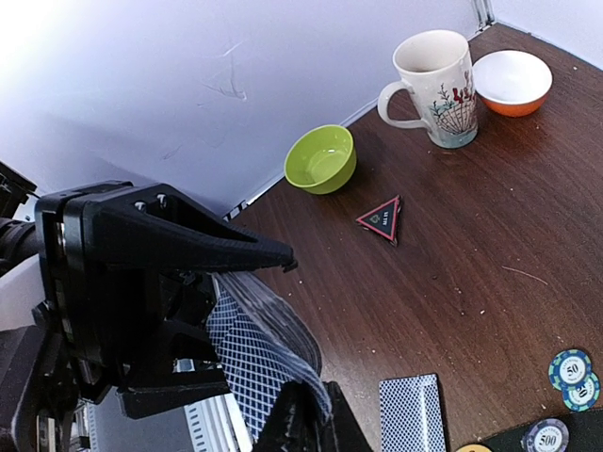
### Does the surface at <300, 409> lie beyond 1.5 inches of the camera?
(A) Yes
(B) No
A

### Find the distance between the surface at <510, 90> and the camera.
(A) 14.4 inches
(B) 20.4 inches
A

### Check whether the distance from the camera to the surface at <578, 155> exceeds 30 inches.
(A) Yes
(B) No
B

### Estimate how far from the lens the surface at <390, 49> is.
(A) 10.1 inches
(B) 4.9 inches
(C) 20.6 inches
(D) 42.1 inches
C

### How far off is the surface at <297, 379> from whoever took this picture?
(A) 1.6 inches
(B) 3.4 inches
B

